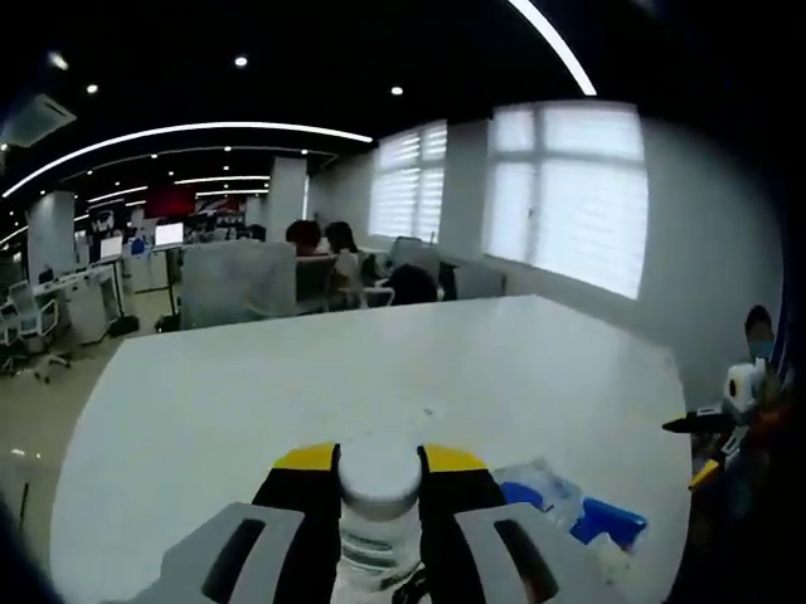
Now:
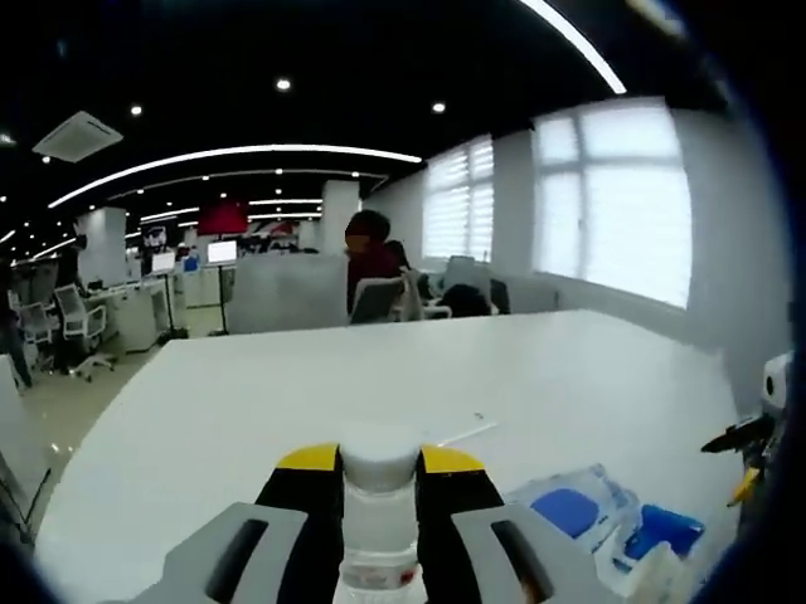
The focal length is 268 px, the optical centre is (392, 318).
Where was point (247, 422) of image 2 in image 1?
[212, 426]
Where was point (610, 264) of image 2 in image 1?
[561, 253]
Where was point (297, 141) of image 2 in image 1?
[250, 118]
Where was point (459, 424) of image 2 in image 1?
[410, 417]
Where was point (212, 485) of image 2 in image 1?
[192, 495]
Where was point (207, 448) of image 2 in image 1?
[179, 457]
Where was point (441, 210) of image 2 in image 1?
[389, 190]
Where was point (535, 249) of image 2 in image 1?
[485, 234]
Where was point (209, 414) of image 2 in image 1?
[175, 421]
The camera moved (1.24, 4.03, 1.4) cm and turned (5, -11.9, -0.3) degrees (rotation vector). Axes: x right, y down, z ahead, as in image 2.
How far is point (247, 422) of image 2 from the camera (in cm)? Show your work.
Same point in image 1: (212, 426)
Lens distortion: too large to triangulate
Depth by eye ≈ 36.6 cm
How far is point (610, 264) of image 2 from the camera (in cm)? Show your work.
Same point in image 1: (561, 253)
Lens distortion: too large to triangulate
Depth by eye ≈ 155.1 cm
